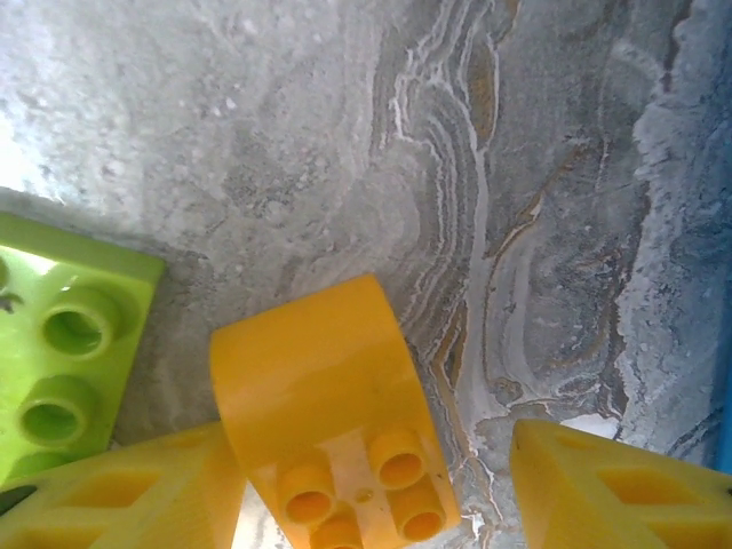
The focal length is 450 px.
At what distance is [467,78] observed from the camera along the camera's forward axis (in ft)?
0.24

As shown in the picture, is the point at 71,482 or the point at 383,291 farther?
the point at 383,291

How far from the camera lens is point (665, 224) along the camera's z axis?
0.09 m

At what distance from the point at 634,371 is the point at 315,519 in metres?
0.09

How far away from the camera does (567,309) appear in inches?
3.83

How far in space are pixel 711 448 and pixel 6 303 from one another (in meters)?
0.18

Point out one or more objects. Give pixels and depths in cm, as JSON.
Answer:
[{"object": "orange curved brick", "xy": [332, 400], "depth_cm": 7.0}, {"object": "lime green brick", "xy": [63, 344], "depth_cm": 6.4}]

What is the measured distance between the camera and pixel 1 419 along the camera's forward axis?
0.225 feet

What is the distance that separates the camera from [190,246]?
7.3cm

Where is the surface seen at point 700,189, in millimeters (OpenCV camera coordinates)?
(68, -18, 92)

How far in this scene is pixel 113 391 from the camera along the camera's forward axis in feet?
0.23

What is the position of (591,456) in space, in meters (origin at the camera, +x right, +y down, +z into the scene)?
(0.035, 0.029, 0.071)

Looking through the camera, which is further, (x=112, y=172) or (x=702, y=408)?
(x=702, y=408)

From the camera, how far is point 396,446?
69mm

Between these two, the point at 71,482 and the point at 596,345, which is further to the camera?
the point at 596,345

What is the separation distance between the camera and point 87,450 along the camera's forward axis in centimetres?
7.3

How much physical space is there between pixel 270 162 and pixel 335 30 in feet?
0.07

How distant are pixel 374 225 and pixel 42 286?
0.05 meters
